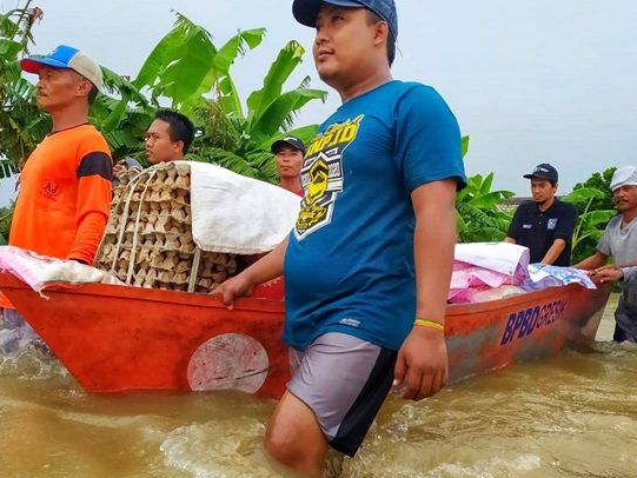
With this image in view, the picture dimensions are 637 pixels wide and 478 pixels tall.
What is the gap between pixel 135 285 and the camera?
2.92 metres

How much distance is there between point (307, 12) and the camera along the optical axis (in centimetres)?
205

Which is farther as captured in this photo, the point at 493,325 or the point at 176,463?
the point at 493,325

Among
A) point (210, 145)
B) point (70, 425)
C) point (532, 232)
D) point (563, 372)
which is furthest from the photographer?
point (210, 145)

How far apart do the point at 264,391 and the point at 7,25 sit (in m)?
8.82

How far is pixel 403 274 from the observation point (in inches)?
73.2

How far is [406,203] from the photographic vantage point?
1886 millimetres

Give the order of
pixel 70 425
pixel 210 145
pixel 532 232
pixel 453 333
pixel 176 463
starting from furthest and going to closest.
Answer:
pixel 210 145, pixel 532 232, pixel 453 333, pixel 70 425, pixel 176 463

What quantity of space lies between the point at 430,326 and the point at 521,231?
14.0 ft

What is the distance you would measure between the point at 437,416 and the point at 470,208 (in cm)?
1153

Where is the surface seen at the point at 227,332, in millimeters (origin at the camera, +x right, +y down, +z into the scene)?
(-369, 383, 2790)

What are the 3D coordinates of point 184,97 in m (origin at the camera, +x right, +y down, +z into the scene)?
(-1.93, -2.05, 9.85)

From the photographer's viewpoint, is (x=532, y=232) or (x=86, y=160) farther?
(x=532, y=232)

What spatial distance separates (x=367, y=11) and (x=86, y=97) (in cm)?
173

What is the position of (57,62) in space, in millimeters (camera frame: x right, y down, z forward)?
(-1153, -778, 3046)

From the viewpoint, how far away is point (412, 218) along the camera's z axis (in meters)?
1.90

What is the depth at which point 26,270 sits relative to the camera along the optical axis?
239 centimetres

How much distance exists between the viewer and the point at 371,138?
73.6 inches

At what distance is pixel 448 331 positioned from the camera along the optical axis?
335 cm

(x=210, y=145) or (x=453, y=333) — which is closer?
(x=453, y=333)

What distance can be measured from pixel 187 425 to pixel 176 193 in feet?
3.37

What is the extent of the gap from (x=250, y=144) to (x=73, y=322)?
325 inches

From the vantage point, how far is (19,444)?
225 centimetres
